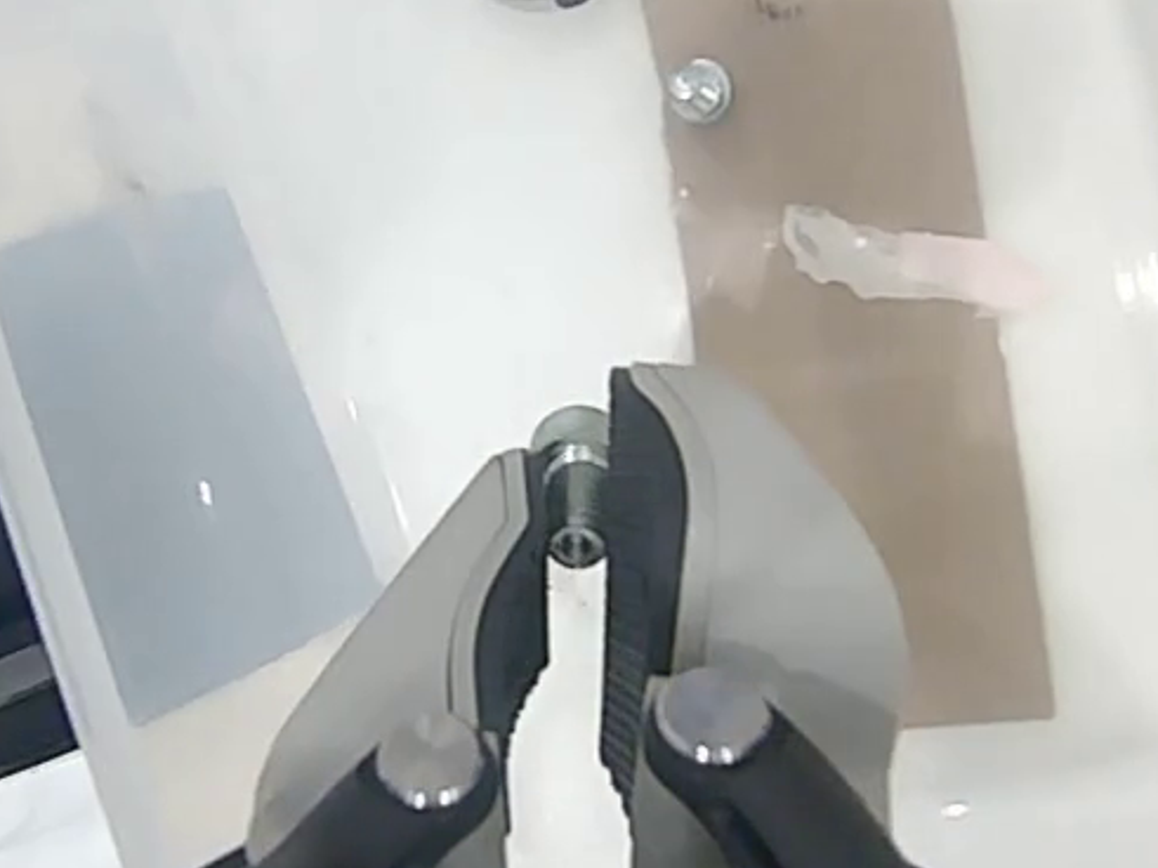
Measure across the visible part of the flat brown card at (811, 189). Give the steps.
True size ≈ 5.9 cm
Edge pixels: (672, 212), (975, 163)
Apparent size = √((975 - 672)² + (212 - 163)²) = 307 px
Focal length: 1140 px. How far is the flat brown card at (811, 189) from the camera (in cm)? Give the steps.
Distance = focal length × true size / apparent size = 1140 × 5.9 / 307 = 21.9 cm
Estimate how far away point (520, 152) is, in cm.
24.1
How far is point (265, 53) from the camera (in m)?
0.252
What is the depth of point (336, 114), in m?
0.250
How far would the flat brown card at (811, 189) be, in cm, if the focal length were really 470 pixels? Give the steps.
Distance = focal length × true size / apparent size = 470 × 5.9 / 307 = 9.0 cm
